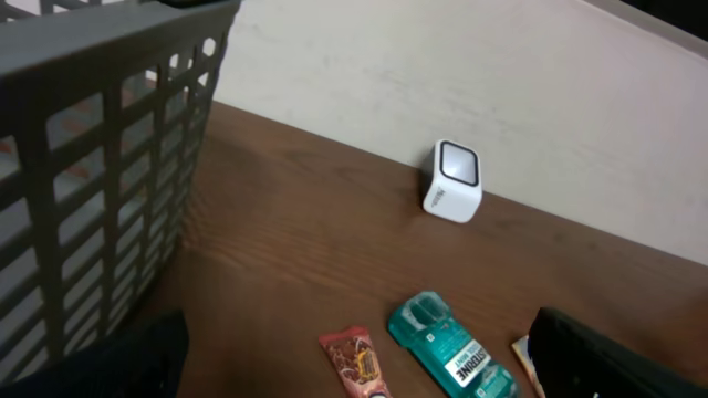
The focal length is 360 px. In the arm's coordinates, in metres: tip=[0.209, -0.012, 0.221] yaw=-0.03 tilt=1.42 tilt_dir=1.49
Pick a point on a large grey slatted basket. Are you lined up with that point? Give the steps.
Large grey slatted basket: pixel (108, 66)
Going straight down, the gripper lands: below the picture
Offset right in the picture ~ -0.095 m
Offset up in the picture ~ 0.065 m
Picture right, in the arm's axes = (cos(yaw), sin(yaw)) = (cos(-0.03), sin(-0.03)) = (1.000, -0.030)
Picture up, in the arm's axes = (-sin(yaw), cos(yaw)) = (0.030, 1.000)
Move = offset right * picture right + offset up * picture up = -0.095 * (1.000, -0.030) + 0.065 * (0.030, 1.000) = (-0.093, 0.068) m
Target = tip + move = (0.209, -0.012) + (-0.093, 0.068) = (0.116, 0.056) m
Distance to move = sqrt((-0.093)**2 + 0.068**2) = 0.115 m
Lined up (within 0.02 m)? 0.115 >= 0.02, so no
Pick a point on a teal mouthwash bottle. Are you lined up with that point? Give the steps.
Teal mouthwash bottle: pixel (426, 331)
Going straight down, the gripper lands: below the picture
Offset right in the picture ~ 0.150 m
Offset up in the picture ~ 0.161 m
Picture right, in the arm's axes = (cos(yaw), sin(yaw)) = (cos(-0.03), sin(-0.03)) = (1.000, -0.030)
Picture up, in the arm's axes = (-sin(yaw), cos(yaw)) = (0.030, 1.000)
Move = offset right * picture right + offset up * picture up = 0.150 * (1.000, -0.030) + 0.161 * (0.030, 1.000) = (0.155, 0.157) m
Target = tip + move = (0.209, -0.012) + (0.155, 0.157) = (0.364, 0.145) m
Distance to move = sqrt(0.155**2 + 0.157**2) = 0.221 m
Lined up (within 0.02 m)? 0.221 >= 0.02, so no
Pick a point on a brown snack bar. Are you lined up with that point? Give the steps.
Brown snack bar: pixel (347, 346)
Going straight down, the gripper lands: below the picture
Offset right in the picture ~ 0.072 m
Offset up in the picture ~ 0.136 m
Picture right, in the arm's axes = (cos(yaw), sin(yaw)) = (cos(-0.03), sin(-0.03)) = (1.000, -0.030)
Picture up, in the arm's axes = (-sin(yaw), cos(yaw)) = (0.030, 1.000)
Move = offset right * picture right + offset up * picture up = 0.072 * (1.000, -0.030) + 0.136 * (0.030, 1.000) = (0.076, 0.134) m
Target = tip + move = (0.209, -0.012) + (0.076, 0.134) = (0.285, 0.122) m
Distance to move = sqrt(0.076**2 + 0.134**2) = 0.154 m
Lined up (within 0.02 m)? 0.154 >= 0.02, so no
